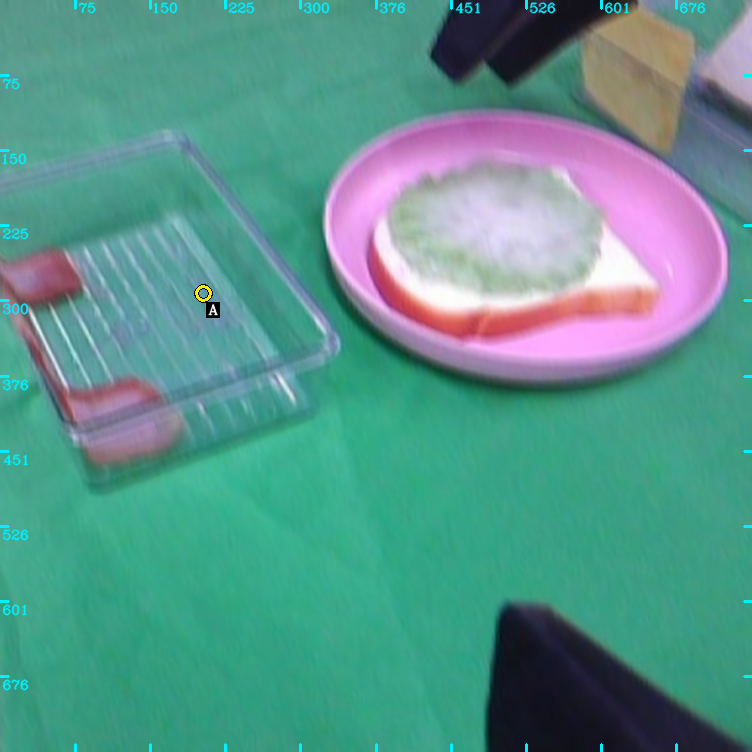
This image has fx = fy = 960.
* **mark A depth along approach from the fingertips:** 42 cm
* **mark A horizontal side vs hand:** left
